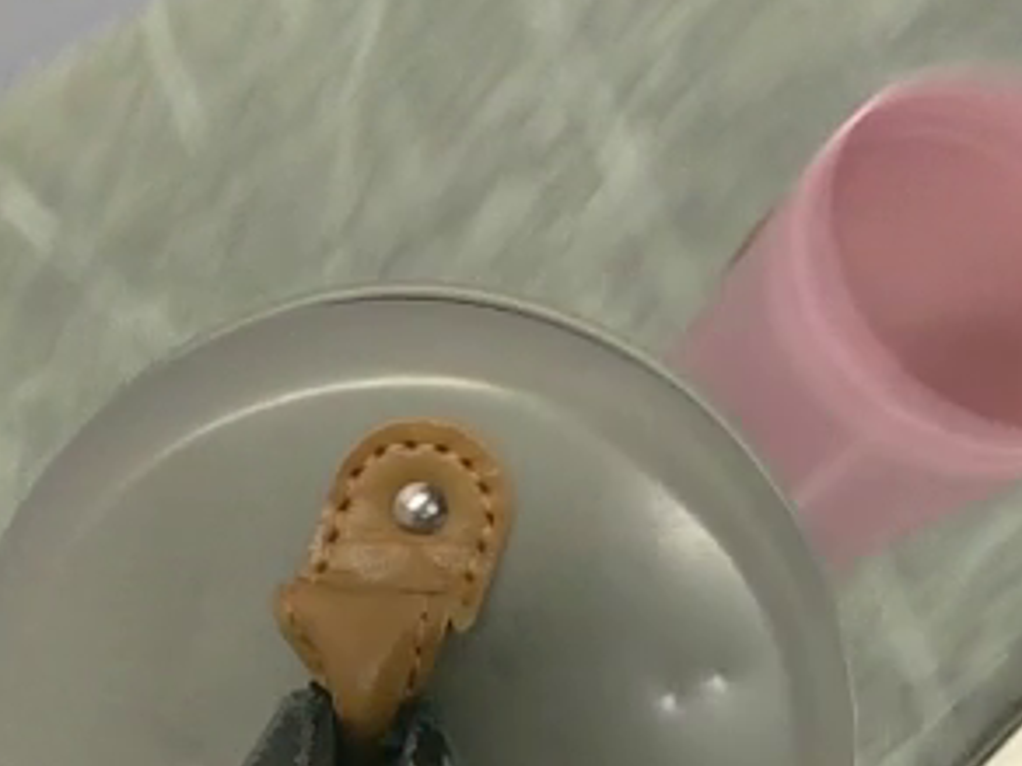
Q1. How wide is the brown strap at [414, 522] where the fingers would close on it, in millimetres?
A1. Something like 18 millimetres.

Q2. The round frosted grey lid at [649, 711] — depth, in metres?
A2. Roughly 0.16 metres from the viewpoint.

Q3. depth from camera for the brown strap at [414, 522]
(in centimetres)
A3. 14 centimetres.

